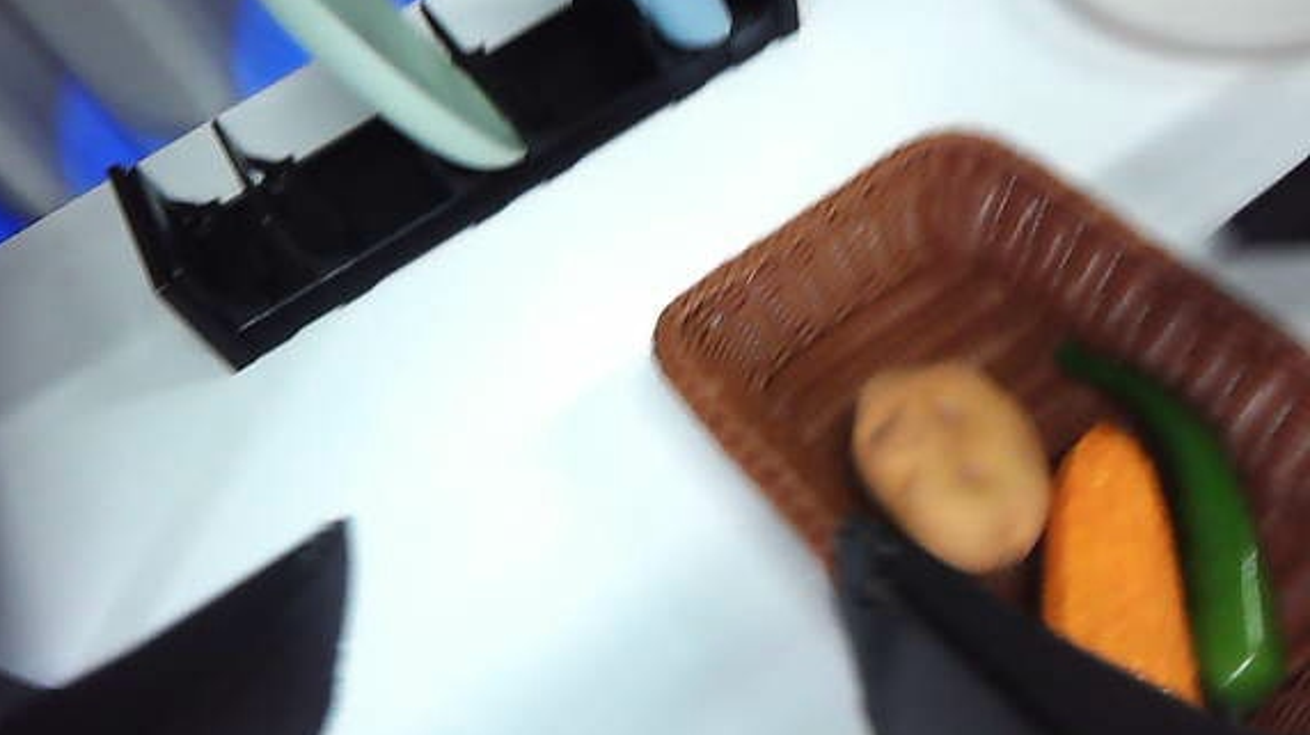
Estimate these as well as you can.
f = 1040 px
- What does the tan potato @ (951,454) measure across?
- Approximately 9 centimetres.
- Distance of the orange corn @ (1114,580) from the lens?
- Roughly 37 centimetres from the viewpoint.
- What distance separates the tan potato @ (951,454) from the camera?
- It's about 40 centimetres away.
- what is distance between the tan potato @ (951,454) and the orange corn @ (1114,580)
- Looks like 7 centimetres.
